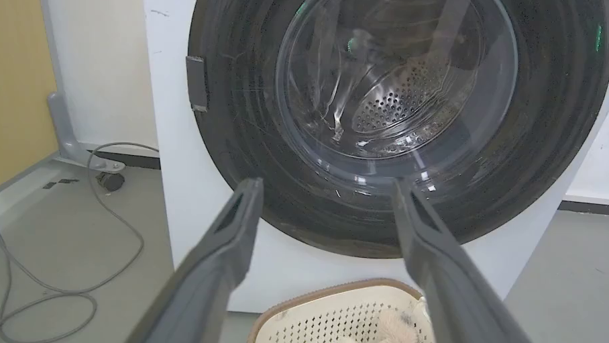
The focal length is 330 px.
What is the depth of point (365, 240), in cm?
50.2
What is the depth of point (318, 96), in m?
0.464
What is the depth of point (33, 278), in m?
0.663
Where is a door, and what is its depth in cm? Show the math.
Pixel: (229, 102)
Endpoints: (207, 96), (603, 96)
Span in pixels = 603 - 207 = 396 px
True span ~ 47.7 cm
Depth = focal length * true span / span in pixels = 330 * 47.7 / 396 = 39.8 cm
